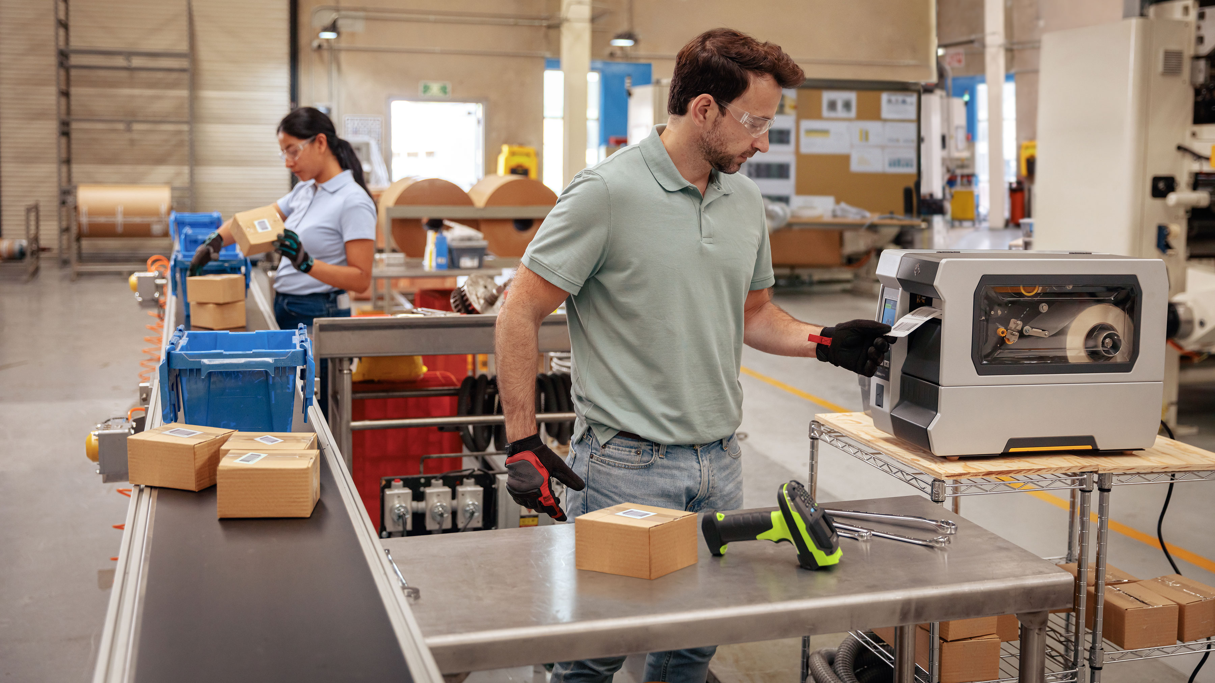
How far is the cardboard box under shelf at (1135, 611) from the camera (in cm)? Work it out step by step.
Edges: (1103, 616), (1178, 616)
Physical size ≈ 18.0 cm
Size in pixels = 1178 − 1103 = 75 px
Focal length ≈ 940 px
Depth = focal length × physical size / size in pixels = 940 × 18.0 / 75 = 225.6 cm
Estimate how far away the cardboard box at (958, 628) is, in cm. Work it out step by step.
Edges: (919, 627), (996, 618)
Physical size ≈ 18.9 cm
Size in pixels = √((996 − 919)² + (627 − 618)²) = 78 px
Depth = focal length × physical size / size in pixels = 940 × 18.9 / 78 = 227.8 cm
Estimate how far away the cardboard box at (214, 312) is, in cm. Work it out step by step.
Edges: (190, 316), (246, 314)
Physical size ≈ 17.5 cm
Size in pixels = √((246 − 190)² + (316 − 314)²) = 56 px
Depth = focal length × physical size / size in pixels = 940 × 17.5 / 56 = 293.8 cm
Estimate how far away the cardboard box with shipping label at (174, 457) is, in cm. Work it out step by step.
Edges: (127, 450), (219, 460)
Physical size ≈ 15.4 cm
Size in pixels = √((219 − 127)² + (460 − 450)²) = 93 px
Depth = focal length × physical size / size in pixels = 940 × 15.4 / 93 = 155.7 cm
